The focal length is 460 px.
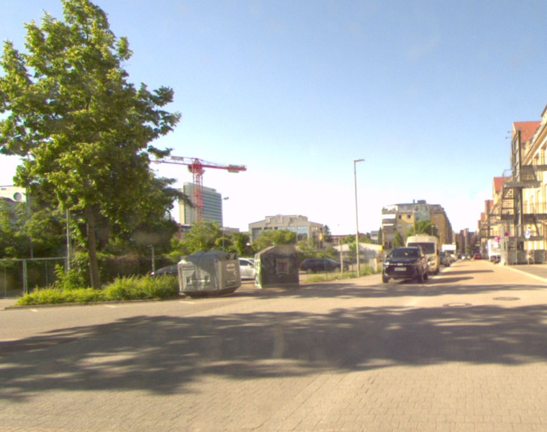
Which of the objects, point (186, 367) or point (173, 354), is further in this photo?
point (173, 354)

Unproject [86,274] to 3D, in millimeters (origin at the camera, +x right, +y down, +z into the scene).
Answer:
(-7371, 2658, 23414)

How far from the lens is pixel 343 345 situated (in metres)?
7.88

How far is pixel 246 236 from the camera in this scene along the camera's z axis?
248 ft

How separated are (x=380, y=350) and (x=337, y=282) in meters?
15.7

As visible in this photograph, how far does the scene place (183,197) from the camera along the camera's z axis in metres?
73.4

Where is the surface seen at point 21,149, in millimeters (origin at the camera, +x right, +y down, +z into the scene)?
(-7993, -2142, 19927)

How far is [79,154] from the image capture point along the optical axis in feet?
59.3

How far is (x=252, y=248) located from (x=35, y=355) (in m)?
73.7

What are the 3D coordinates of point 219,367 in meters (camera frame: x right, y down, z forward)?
(-0.67, 2.16, 6.99)

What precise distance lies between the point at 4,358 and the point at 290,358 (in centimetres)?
454

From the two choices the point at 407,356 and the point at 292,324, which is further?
the point at 292,324

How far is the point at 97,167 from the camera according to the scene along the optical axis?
18.4 meters

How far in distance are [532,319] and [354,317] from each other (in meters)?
4.15

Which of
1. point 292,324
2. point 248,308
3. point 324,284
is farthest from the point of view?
point 324,284

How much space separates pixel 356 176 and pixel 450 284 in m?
9.59

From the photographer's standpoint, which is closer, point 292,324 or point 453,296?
point 292,324

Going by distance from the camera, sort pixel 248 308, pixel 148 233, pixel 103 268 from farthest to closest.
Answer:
1. pixel 148 233
2. pixel 103 268
3. pixel 248 308

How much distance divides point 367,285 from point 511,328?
11929 millimetres

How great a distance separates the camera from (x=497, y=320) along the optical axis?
9216 millimetres

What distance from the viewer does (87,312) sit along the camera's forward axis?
663 inches

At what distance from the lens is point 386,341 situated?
7926 millimetres

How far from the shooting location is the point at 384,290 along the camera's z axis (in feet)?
56.2
